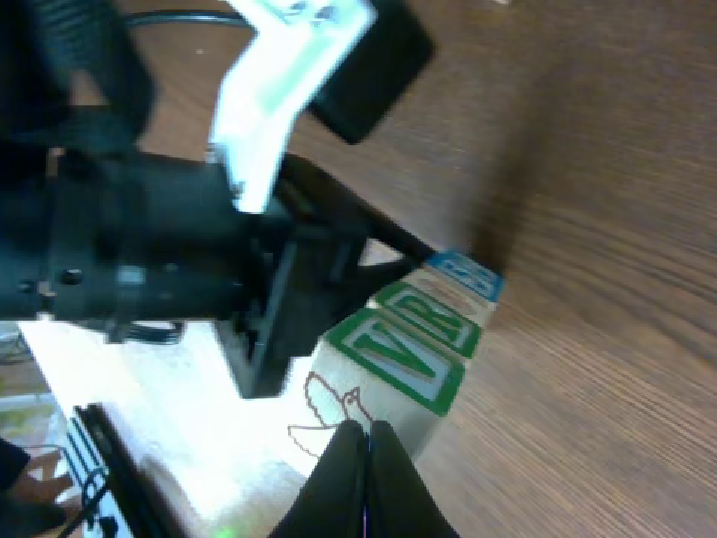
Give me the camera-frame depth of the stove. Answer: I can't spot any stove.
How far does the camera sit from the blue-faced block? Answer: 19.6 cm
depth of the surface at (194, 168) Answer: 16.2 cm
